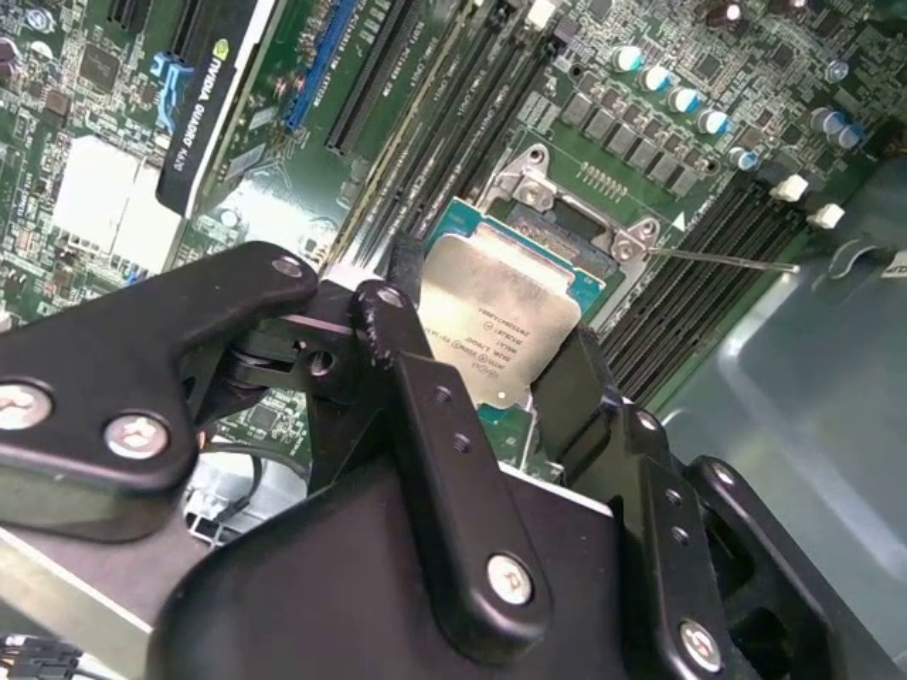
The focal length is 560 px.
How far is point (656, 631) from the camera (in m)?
0.07
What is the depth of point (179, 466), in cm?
6.0
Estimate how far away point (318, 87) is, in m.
0.21
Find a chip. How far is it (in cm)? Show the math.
Pixel: (99, 70)
Endpoints: (91, 82), (107, 52)
Apparent size = √((107 − 91)² + (82 − 52)²) = 34 px
Real size ≈ 1.3 cm
Distance from the camera = focal length × real size ÷ apparent size = 560 × 1.3 ÷ 34 = 21.4 cm
